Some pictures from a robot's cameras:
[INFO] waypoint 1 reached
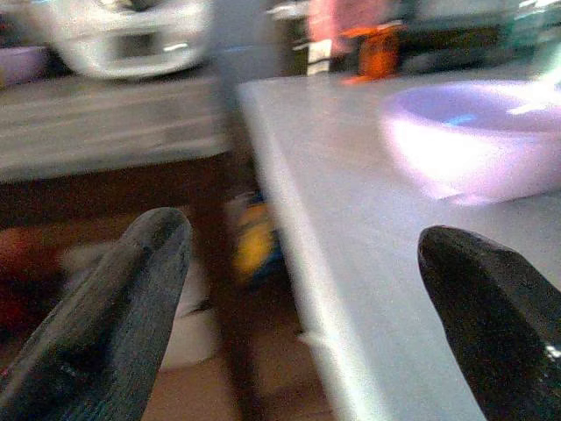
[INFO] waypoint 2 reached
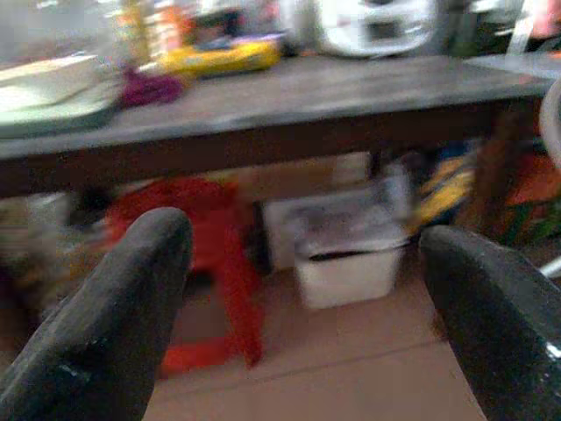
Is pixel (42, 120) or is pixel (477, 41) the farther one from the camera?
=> pixel (477, 41)
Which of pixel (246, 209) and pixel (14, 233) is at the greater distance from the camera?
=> pixel (246, 209)
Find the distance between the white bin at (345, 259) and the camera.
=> 984 mm
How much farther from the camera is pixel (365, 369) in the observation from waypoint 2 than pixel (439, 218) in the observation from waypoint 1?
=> 679 mm
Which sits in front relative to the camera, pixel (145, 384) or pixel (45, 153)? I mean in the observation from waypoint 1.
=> pixel (145, 384)
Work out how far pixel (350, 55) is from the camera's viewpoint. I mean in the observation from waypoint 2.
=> 877 mm
